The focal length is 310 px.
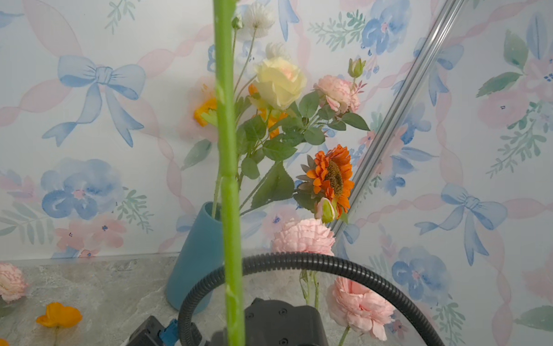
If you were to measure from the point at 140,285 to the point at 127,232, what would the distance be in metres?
0.12

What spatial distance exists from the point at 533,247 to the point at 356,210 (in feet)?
1.46

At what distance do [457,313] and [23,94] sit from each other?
3.428 ft

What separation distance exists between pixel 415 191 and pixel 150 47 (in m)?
0.79

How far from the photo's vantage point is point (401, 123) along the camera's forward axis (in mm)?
991

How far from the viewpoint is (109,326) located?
0.53 metres

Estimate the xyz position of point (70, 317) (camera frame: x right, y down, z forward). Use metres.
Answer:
(-0.353, 0.232, 0.484)

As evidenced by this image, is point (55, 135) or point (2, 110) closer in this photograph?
point (2, 110)

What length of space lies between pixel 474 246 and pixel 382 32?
0.54m

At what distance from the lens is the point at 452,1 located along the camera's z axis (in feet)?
2.90

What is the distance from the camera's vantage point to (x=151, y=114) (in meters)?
0.59

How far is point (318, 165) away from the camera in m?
0.44

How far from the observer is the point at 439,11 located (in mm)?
900

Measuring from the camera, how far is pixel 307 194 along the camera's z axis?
46.5 cm

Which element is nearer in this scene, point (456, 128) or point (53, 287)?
point (53, 287)

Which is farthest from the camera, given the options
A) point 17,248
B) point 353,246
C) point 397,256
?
point 353,246

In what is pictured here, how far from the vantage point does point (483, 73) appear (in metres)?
0.84

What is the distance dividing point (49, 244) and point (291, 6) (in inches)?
27.14

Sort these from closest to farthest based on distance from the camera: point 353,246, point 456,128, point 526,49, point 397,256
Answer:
point 526,49, point 456,128, point 397,256, point 353,246

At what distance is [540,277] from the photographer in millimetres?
732

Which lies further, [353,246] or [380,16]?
[353,246]

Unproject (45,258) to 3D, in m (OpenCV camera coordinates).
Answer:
(-0.489, 0.169, 0.590)

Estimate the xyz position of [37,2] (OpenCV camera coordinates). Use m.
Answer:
(-0.358, -0.238, 0.413)
